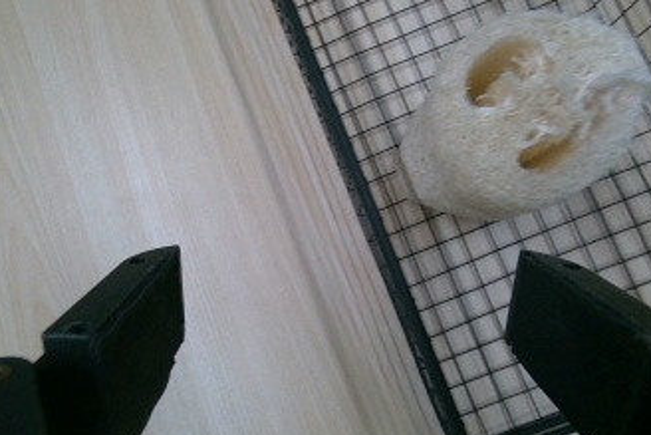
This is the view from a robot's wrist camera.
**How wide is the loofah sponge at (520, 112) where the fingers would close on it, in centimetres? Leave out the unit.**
6.0

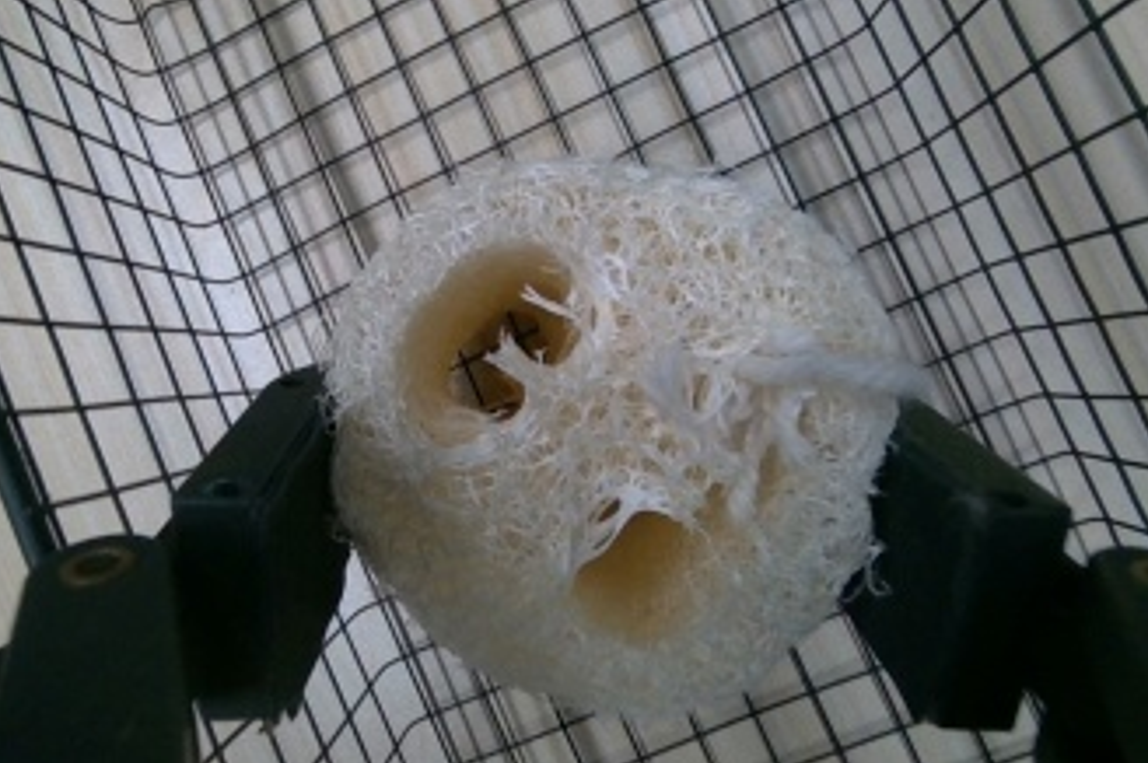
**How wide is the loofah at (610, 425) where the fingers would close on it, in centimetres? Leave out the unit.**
6.1

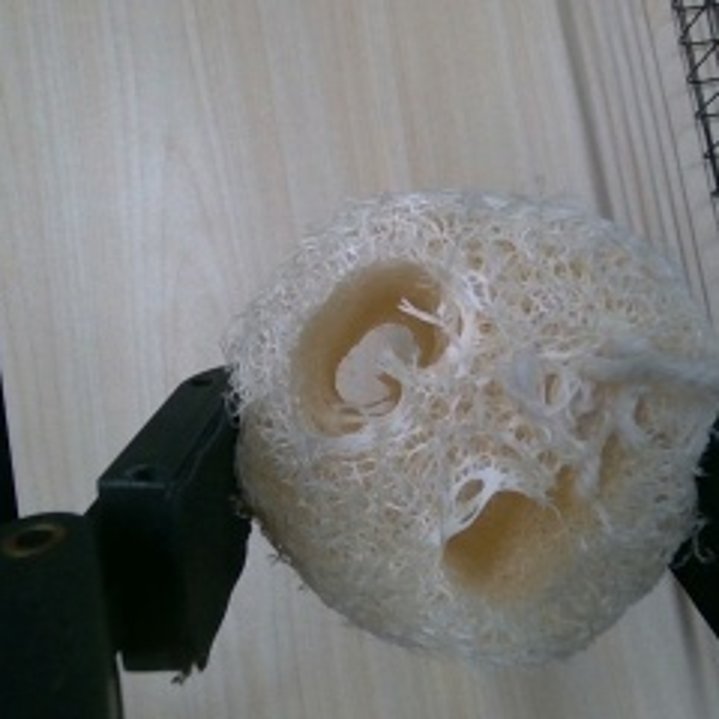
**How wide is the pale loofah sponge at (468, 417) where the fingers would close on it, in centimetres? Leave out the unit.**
6.1

